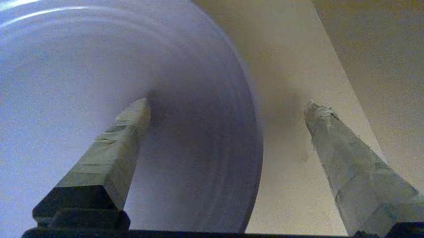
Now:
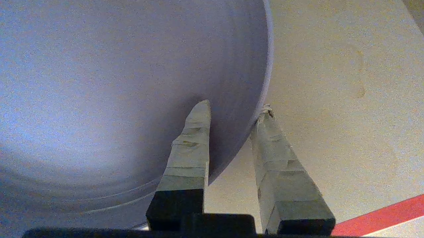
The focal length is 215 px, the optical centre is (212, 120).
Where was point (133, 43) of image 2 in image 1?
[85, 95]
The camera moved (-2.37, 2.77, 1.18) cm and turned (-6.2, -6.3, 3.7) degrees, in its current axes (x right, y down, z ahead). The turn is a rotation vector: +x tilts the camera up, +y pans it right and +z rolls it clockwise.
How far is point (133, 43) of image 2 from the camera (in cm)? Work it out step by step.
Same point in image 1: (85, 95)
Lens distortion: small
With the camera's turn undone = (85, 95) rotated by (6.2, 6.3, -3.7) degrees = (111, 80)
Disparity in y = 80 − 43 = 37 px
Pixels from centre = 80 − 120 = -40 px
Depth = (focal length × move down − pixels from centre × move ahead) ÷ disparity = (215 × 2.77 − (-40) × 1.18) ÷ 37 = (595.55 − (-47.2)) ÷ 37 = 642.75 ÷ 37 = 17.4 cm
